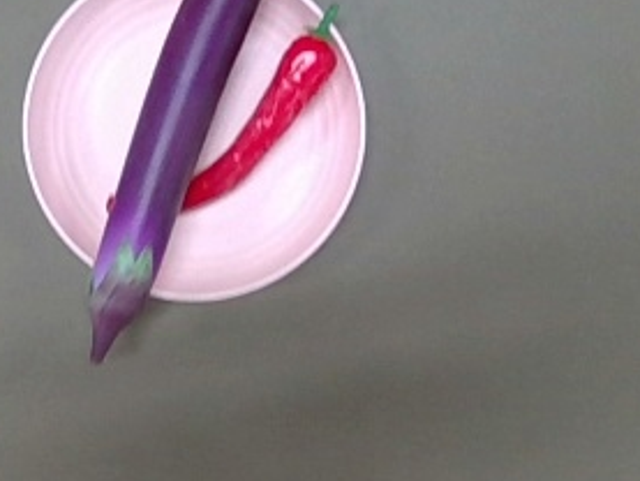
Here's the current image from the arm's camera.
**Question:** what is distance between the spot at (343, 26) and the spot at (308, 24)
Answer in inches. Leave out the unit.
**Answer:** 1.1

**Question:** How far is the spot at (467, 142) to the spot at (236, 68), in inches? Leave out the unit.
**Answer:** 5.6

**Question:** How far from the camera would you say the spot at (24, 352) is, in inches? Leave out the unit.
**Answer:** 21.1

**Question:** Let me know the depth of the spot at (257, 477). Answer in inches. Leave out the unit.
**Answer:** 21.8

**Question:** What is the distance between the camera and the spot at (343, 26), in inches? Leave out the unit.
**Answer:** 21.0

**Question:** How far back from the lens is the spot at (236, 68), in inches? Leave out the unit.
**Answer:** 20.7

